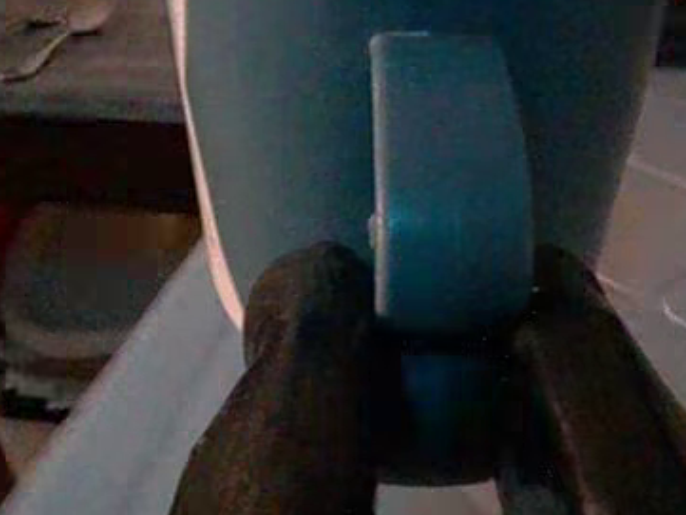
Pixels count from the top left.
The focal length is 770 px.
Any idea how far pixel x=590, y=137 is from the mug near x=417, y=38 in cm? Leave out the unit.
3.3

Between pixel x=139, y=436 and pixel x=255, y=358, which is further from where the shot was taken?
pixel x=139, y=436

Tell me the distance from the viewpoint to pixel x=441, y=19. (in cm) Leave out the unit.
8.4

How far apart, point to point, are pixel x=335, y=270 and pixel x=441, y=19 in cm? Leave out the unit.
3.0

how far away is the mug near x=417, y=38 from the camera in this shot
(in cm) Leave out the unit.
8.4

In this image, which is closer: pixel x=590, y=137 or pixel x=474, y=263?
pixel x=474, y=263

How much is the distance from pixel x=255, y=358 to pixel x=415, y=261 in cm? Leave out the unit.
1.8

